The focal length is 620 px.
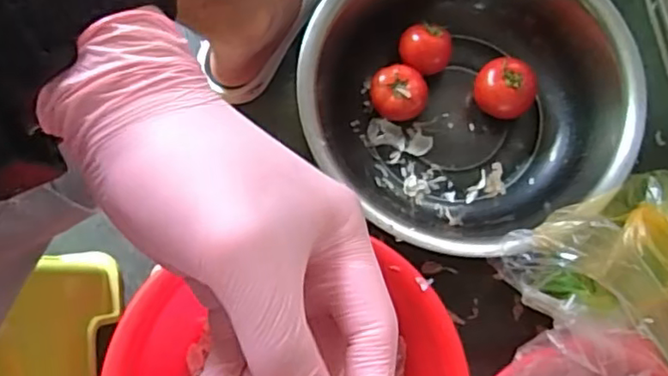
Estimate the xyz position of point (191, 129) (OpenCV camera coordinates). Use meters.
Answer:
(-0.045, -0.018, 0.195)

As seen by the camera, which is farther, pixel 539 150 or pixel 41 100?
pixel 539 150

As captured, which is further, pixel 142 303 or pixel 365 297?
pixel 142 303

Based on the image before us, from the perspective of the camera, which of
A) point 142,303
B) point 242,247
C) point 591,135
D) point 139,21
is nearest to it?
point 242,247

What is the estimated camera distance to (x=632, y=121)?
678 millimetres

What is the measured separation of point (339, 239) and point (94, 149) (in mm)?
87

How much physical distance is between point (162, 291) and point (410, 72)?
1.242ft

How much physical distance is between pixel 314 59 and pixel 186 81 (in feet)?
1.71

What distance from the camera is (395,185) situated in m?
0.75

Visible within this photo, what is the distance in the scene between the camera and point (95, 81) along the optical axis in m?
0.20

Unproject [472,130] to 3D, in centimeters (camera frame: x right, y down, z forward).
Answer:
(17.5, -7.3, 78.2)

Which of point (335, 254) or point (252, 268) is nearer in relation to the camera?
point (252, 268)

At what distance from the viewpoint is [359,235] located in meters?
0.22

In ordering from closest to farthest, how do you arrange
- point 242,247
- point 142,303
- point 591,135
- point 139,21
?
point 242,247, point 139,21, point 142,303, point 591,135

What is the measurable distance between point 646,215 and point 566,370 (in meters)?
0.17

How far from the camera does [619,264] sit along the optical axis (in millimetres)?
569

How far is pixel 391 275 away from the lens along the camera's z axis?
1.995 feet

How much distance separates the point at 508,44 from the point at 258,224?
704 mm

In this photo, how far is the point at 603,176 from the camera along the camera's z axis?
0.65m

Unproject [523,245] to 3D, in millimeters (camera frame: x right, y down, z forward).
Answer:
(188, 57, 616)

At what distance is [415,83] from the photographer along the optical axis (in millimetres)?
742

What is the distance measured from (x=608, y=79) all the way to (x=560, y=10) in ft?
0.32

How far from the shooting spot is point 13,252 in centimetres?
39.9
